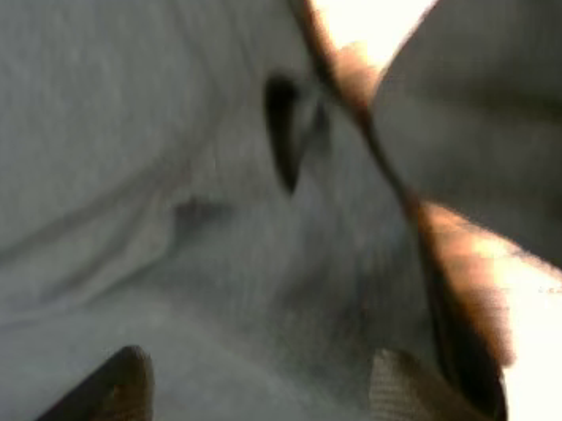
In this photo, of the point at x=56, y=154 and the point at x=8, y=284, the one closer to the camera is the point at x=56, y=154.
The extra depth of the point at x=48, y=231 over the point at x=531, y=277 is eight centimetres.
The z-distance from the camera to the point at x=353, y=190 is fourteen centimetres.
Comparing the point at x=273, y=222 and the point at x=0, y=223, the smaller distance from the camera belongs to the point at x=273, y=222.
The segment joining the point at x=48, y=231 and the point at x=531, y=277 has a length of eighteen centimetres.
